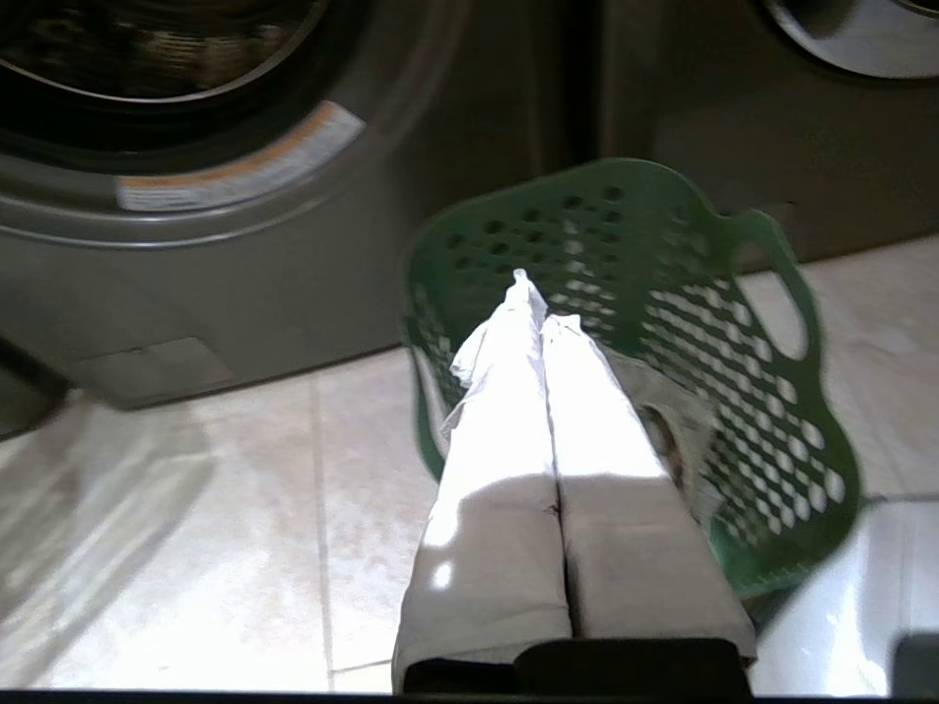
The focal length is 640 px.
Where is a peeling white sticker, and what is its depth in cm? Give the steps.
Pixel: (253, 175)
Edges: (125, 209), (363, 122)
Size in the image = √((363 - 125)² + (209 - 122)²) = 253 px
True size ≈ 24.7 cm
Distance from the camera = focal length · true size / size in the image = 640 · 24.7 / 253 = 62.5 cm
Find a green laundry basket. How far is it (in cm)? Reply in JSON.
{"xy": [625, 247], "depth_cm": 68.3}
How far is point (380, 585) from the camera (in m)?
0.734
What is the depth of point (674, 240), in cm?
62.3
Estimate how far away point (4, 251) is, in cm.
60.3
